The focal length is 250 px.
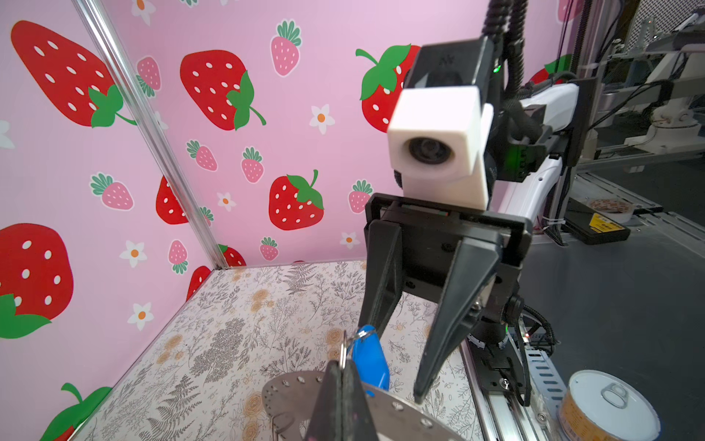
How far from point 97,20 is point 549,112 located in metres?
0.909

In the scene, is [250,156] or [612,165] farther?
[612,165]

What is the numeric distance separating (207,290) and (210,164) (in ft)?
1.147

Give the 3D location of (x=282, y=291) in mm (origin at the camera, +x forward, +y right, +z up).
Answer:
(675, -163, -153)

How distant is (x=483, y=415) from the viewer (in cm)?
36.1

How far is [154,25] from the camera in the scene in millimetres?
565

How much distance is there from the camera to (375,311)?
139mm

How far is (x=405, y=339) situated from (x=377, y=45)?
1.862ft

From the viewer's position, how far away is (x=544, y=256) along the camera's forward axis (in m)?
0.585

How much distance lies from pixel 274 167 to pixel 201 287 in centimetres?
42.0

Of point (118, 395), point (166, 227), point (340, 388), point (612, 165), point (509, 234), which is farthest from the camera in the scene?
point (612, 165)

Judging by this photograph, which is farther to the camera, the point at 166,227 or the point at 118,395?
the point at 166,227

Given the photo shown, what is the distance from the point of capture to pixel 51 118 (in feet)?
1.617

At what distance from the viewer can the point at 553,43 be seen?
498 millimetres

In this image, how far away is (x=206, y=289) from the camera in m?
0.755

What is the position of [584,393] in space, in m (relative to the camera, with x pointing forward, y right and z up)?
(0.307, 0.303, -0.188)

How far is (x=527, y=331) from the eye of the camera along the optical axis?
17.74 inches

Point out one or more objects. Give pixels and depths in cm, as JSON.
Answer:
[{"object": "tin can", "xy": [606, 408], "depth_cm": 29.0}]
